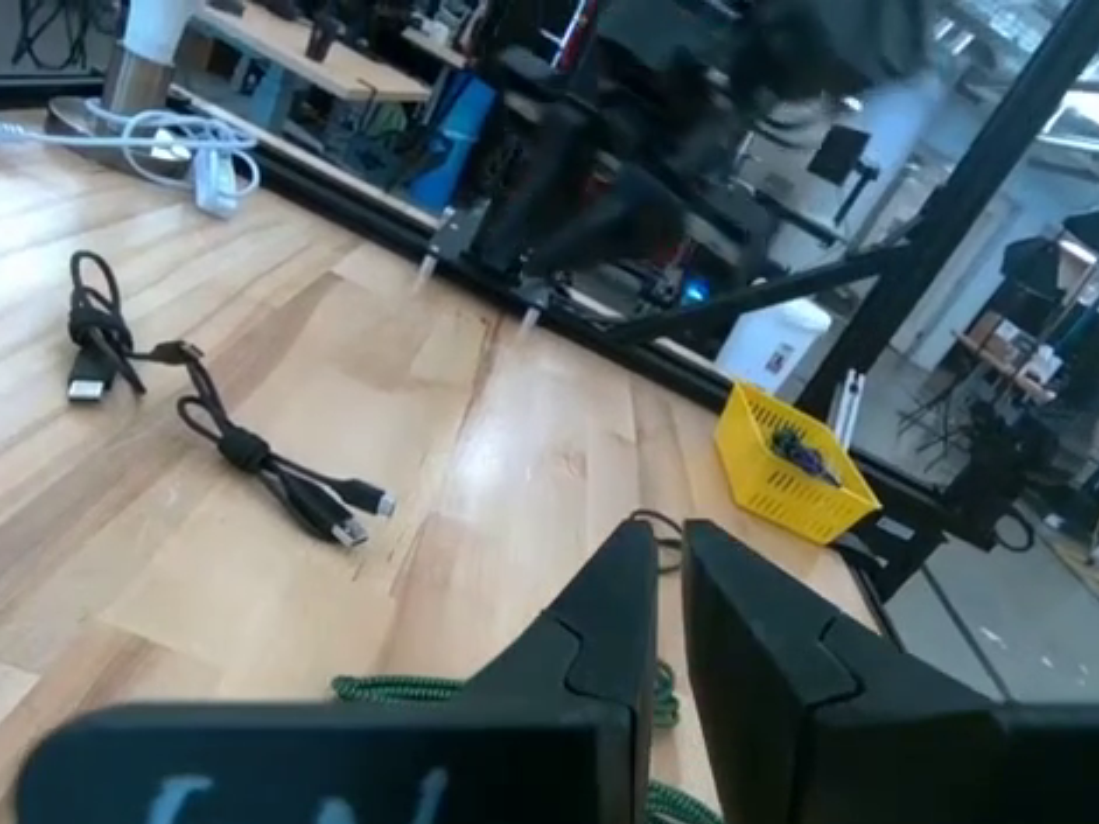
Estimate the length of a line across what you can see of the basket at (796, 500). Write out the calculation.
Physical size ≈ 15.2 cm
Edges: (716, 428), (867, 512)
Size in pixels = √((867 - 716)² + (512 - 428)²) = 173 px
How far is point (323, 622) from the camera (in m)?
0.30
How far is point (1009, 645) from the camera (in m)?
2.98
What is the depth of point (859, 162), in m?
3.55
